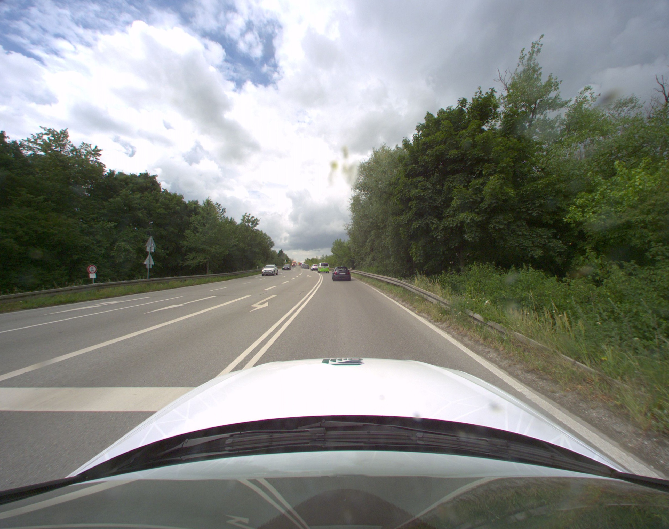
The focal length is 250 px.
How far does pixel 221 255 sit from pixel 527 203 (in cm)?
3025

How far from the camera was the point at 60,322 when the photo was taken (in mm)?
7320

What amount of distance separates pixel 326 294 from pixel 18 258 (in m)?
23.1

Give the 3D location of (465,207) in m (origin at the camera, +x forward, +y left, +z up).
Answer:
(11.44, -5.77, 2.51)

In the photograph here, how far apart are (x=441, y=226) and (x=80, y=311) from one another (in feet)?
50.2

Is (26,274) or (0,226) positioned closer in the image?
(0,226)

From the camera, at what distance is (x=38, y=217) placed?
756 inches

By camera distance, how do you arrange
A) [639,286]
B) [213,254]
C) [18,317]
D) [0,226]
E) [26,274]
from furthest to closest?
1. [213,254]
2. [26,274]
3. [0,226]
4. [18,317]
5. [639,286]

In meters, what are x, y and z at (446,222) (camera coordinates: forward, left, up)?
(12.42, -5.31, 1.99)

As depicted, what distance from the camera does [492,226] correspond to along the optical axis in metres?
10.8

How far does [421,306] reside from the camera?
26.2 feet

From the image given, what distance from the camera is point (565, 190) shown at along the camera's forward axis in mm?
12523

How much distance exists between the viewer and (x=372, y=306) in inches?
363

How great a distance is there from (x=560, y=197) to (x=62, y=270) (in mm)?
34498

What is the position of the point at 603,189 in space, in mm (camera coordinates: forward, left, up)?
(9213, -9711, 2671)

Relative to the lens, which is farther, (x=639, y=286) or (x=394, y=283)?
(x=394, y=283)

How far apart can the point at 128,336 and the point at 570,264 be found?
1767 cm

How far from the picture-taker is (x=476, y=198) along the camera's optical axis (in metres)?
10.9

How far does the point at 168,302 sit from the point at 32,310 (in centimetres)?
454

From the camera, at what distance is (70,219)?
22003mm

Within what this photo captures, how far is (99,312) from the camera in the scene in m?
8.83

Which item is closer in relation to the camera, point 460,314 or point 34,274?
point 460,314

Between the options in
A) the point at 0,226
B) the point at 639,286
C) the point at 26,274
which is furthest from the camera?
the point at 26,274
